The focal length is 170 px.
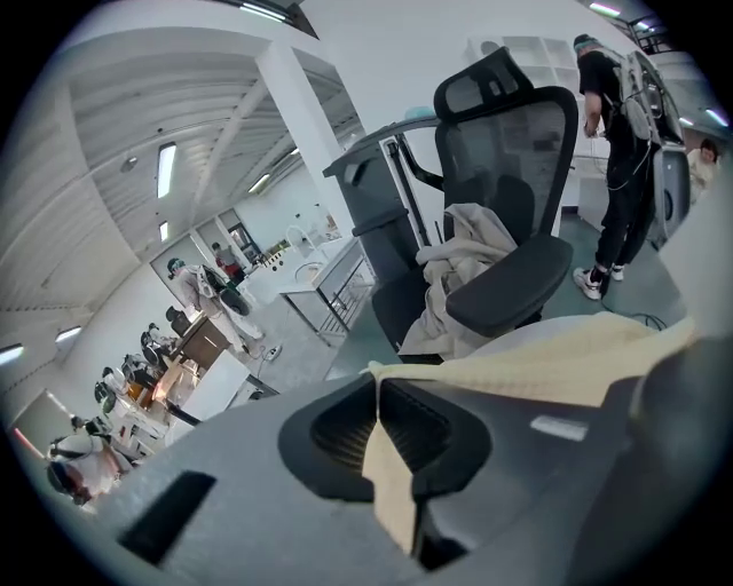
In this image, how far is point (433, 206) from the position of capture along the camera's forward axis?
740mm

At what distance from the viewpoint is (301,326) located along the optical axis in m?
2.101

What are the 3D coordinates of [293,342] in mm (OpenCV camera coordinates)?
(-924, 655, 1910)

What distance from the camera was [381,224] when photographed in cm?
66.6

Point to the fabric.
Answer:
[395,481]

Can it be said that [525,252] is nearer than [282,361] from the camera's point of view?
Yes

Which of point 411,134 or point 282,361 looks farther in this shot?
point 282,361

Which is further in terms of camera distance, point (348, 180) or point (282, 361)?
point (282, 361)

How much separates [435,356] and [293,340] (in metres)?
1.919

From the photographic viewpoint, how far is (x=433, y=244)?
85.8 centimetres

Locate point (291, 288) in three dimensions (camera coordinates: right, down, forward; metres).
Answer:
(-0.583, 0.007, 1.196)

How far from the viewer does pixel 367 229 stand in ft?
2.149

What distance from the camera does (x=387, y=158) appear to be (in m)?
0.658

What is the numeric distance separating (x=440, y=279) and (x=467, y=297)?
289mm

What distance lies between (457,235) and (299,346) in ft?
6.152

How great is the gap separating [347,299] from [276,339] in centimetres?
119.8

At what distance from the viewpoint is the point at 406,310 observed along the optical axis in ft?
2.033

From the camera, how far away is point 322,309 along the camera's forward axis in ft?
6.843
